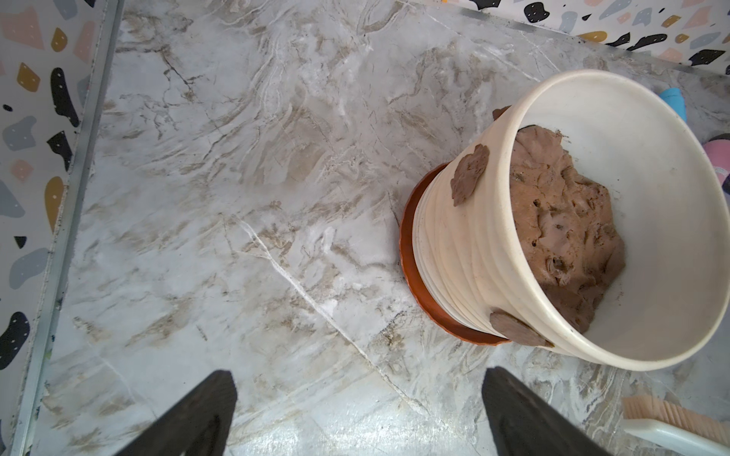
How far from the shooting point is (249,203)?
0.295 meters

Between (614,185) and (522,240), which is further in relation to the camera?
(614,185)

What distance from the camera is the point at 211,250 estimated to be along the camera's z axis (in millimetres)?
279

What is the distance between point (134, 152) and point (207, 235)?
0.386 feet

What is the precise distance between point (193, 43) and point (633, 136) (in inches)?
18.72

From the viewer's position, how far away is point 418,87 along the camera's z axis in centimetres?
36.9

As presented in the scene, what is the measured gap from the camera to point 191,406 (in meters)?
0.073

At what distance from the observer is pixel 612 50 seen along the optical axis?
0.467m

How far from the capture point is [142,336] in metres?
0.253

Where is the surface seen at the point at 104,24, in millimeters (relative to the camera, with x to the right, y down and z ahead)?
(-305, -239, 305)

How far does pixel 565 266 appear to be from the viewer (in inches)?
9.02

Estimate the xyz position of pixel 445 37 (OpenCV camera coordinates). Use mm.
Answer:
(131, -288, 394)

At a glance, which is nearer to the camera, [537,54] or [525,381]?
[525,381]

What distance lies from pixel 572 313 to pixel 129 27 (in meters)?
0.549

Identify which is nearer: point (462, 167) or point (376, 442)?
point (462, 167)

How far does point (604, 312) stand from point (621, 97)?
0.173 meters

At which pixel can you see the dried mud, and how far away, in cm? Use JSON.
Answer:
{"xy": [470, 173], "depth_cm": 18.1}

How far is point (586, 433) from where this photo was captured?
33.2cm
